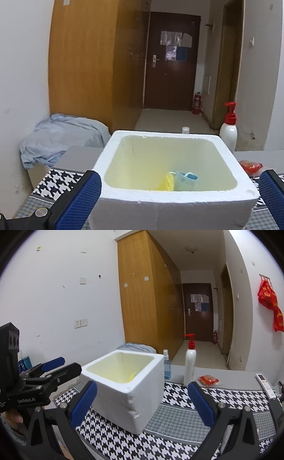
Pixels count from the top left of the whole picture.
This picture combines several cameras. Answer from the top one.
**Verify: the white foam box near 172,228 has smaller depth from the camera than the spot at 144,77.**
Yep

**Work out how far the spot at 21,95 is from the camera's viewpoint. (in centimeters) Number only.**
113.9

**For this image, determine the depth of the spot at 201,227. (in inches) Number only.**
6.4

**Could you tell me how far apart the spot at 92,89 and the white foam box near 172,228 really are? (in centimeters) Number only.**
140.0

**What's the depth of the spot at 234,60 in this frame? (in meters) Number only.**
2.384

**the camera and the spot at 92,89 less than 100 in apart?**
Yep

